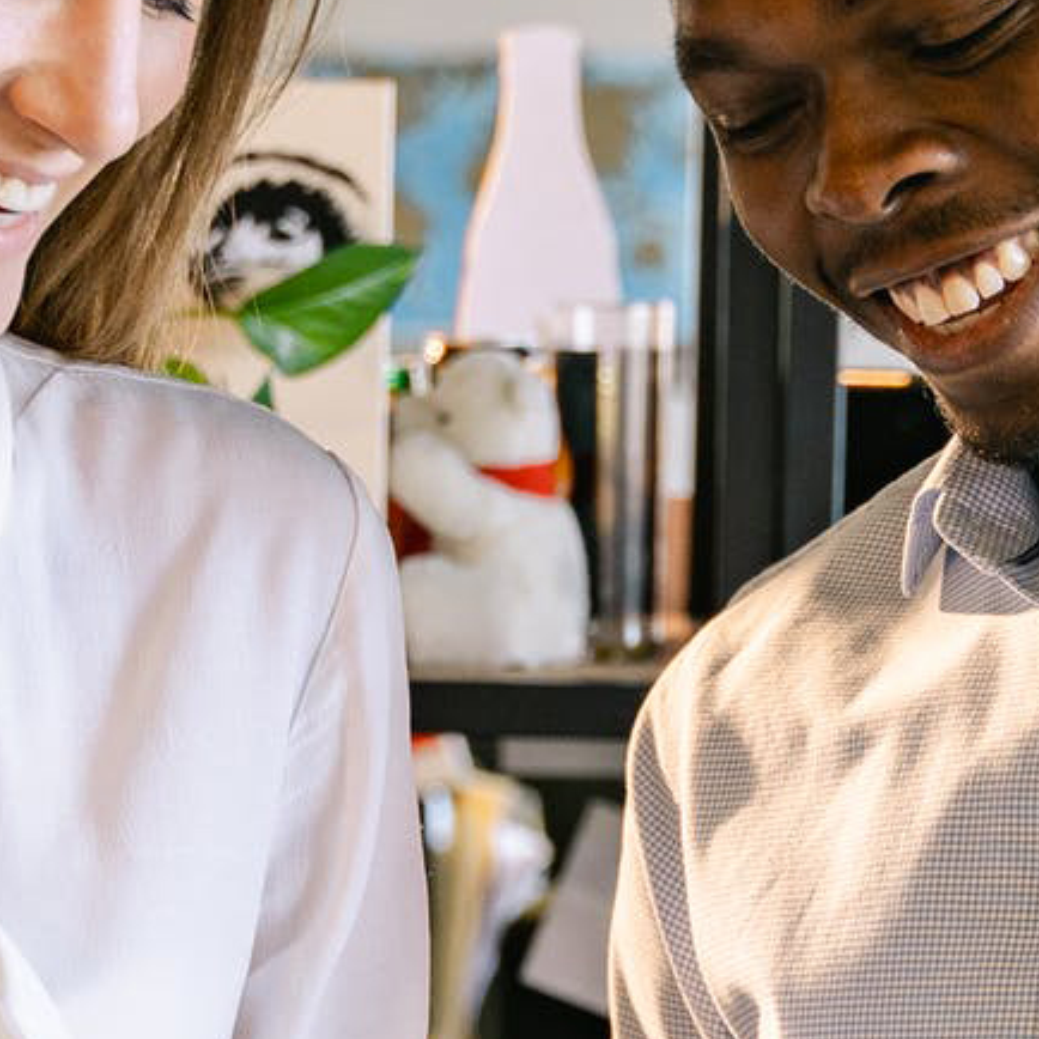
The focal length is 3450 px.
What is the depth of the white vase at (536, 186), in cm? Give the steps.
Endpoints: (536, 28), (536, 345)
Actual size ≈ 32.8 cm
Apparent size = 345 − 28 = 317 px
Distance = focal length × actual size / apparent size = 3450 × 32.8 / 317 = 357.0 cm
